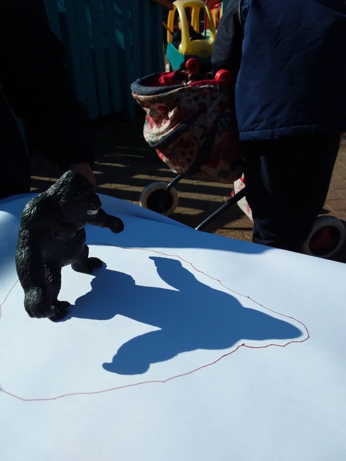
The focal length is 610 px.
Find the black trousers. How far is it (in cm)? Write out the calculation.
Location: (288, 185)
Edge pixels: (269, 245), (305, 135)
Span in pixels = √((305 - 269)² + (245 - 135)²) = 116 px
Physical span ≈ 26.0 cm
Distance from the camera = focal length × physical span / span in pixels = 610 × 26.0 / 116 = 136.7 cm
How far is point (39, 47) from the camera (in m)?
1.186
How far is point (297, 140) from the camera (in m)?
1.290
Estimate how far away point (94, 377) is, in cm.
82.5
